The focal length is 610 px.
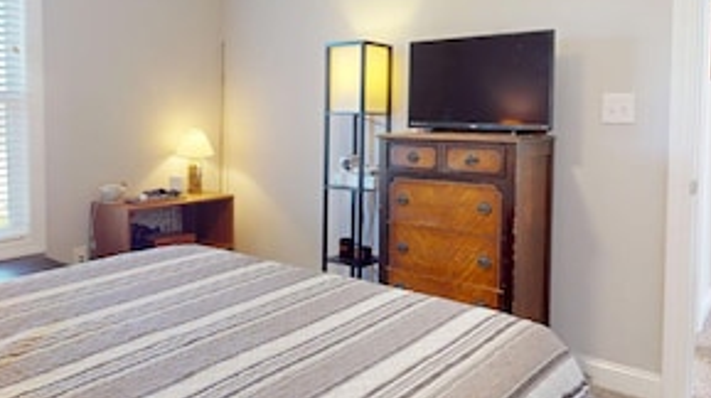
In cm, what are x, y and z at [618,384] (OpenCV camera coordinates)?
(114, 79, 282)

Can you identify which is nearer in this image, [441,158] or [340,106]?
[441,158]

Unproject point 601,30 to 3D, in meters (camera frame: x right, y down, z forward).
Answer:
(1.08, -0.76, 2.67)

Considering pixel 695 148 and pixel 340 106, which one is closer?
pixel 695 148

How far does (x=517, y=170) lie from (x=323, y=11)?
170 centimetres

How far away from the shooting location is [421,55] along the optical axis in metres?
3.00

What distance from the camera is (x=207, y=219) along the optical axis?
13.1ft

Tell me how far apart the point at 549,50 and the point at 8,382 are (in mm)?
2294

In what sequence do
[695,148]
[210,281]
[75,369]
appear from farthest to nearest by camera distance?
[695,148], [210,281], [75,369]

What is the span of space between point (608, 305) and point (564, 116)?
86 centimetres

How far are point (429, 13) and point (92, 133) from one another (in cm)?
204

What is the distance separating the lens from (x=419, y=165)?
274 centimetres

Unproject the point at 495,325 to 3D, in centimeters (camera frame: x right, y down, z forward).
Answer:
(33, 29, 150)

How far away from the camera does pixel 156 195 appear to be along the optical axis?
3.65 meters

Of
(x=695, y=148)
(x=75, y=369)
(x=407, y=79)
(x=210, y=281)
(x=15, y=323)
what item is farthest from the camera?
(x=407, y=79)

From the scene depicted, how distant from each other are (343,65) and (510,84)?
3.38 ft

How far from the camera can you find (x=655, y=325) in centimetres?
270

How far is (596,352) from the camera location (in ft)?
9.43

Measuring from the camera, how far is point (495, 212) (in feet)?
8.41

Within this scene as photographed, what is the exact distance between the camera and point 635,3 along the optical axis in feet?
8.42

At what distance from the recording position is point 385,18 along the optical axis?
10.9 ft

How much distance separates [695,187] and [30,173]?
3232 mm

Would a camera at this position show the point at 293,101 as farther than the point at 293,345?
Yes
